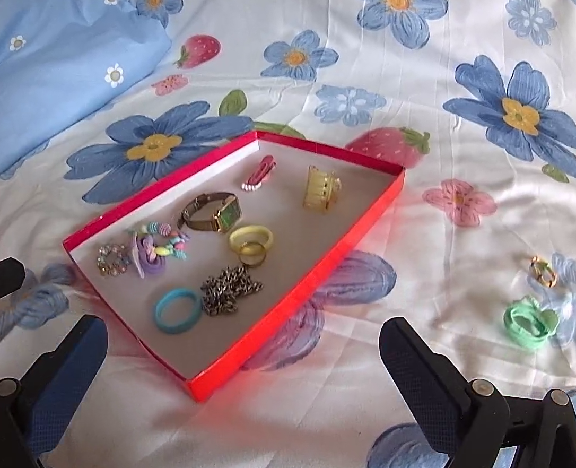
The depth at the blue pillow at 22,56 is 471 millimetres.
The depth at the surface at 410,345 is 93 millimetres.
The depth at the pink clip at 259,173 is 367 millimetres.
The depth at the surface at 273,13 is 543 millimetres.
The depth at the surface at 484,73 is 460 millimetres.
The depth at the surface at 168,20 is 636 millimetres.
